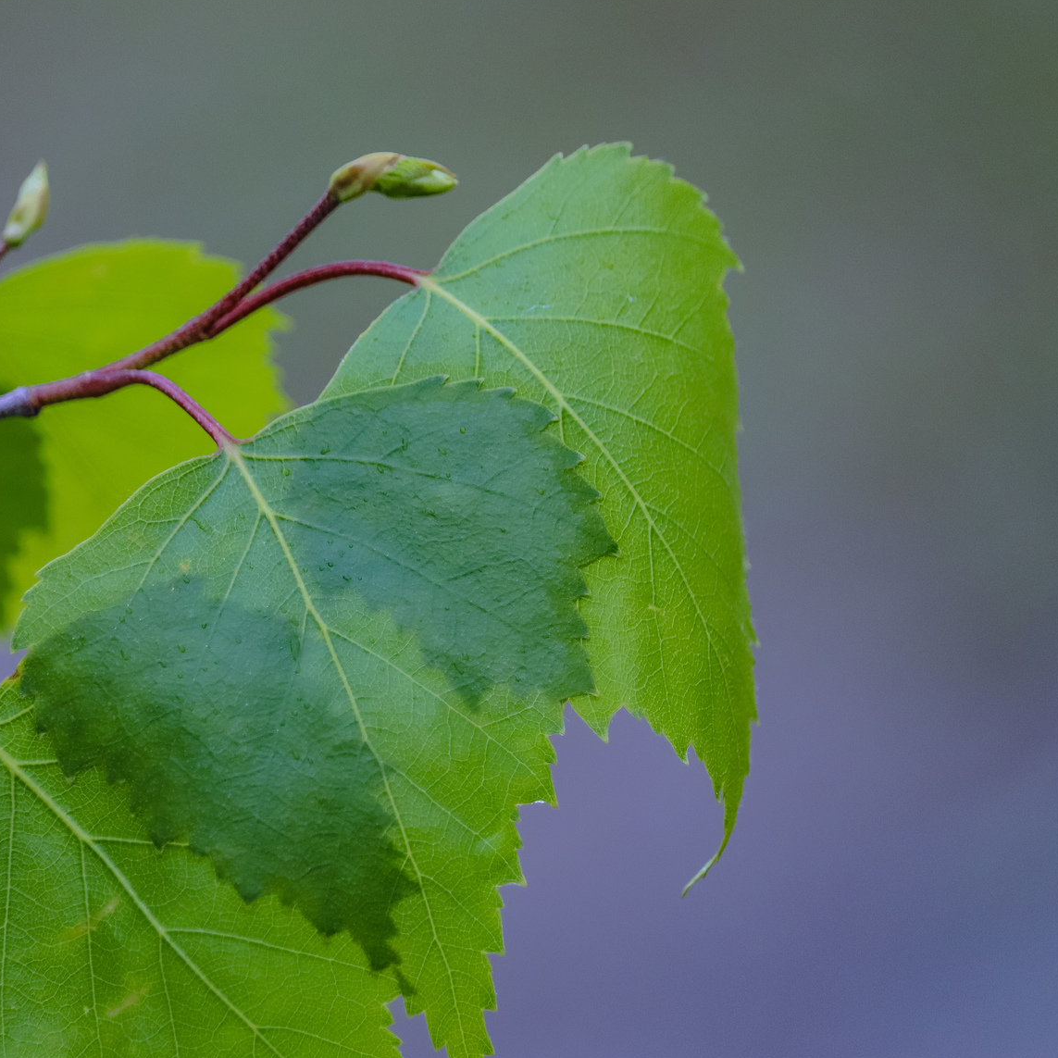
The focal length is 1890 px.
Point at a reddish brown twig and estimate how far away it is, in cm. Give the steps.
Position in the image: (230, 296)
Edges: (95, 370), (341, 204)
Apparent size = √((341 - 95)² + (370 - 204)²) = 297 px
True size ≈ 2.0 cm
Distance = focal length · true size / apparent size = 1890 · 2.0 / 297 = 12.7 cm
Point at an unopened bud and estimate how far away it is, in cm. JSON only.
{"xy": [392, 177], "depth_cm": 11.9}
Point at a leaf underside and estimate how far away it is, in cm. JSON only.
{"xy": [118, 967], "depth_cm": 11.4}
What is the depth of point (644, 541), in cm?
11.6
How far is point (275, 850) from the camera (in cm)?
10.8
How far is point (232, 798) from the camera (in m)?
0.11
